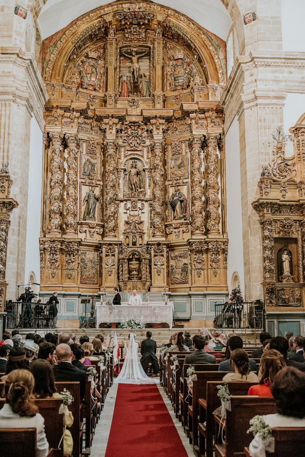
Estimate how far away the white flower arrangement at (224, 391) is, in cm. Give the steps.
Endpoints: (224, 383), (224, 401)
Physical size ≈ 17.9 cm
Apparent size = 401 - 383 = 18 px
Focal length ≈ 510 px
Distance = focal length * physical size / apparent size = 510 * 17.9 / 18 = 507.2 cm
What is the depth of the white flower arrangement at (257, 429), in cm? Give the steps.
Endpoints: (246, 431), (271, 431)
Physical size ≈ 17.6 cm
Apparent size = 271 - 246 = 25 px
Distance = focal length * physical size / apparent size = 510 * 17.6 / 25 = 359.0 cm
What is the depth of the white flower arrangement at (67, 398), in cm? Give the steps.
Endpoints: (61, 391), (70, 405)
Physical size ≈ 14.8 cm
Apparent size = sqrt((70 - 61)^2 + (405 - 391)^2) = 17 px
Distance = focal length * physical size / apparent size = 510 * 14.8 / 17 = 444.0 cm
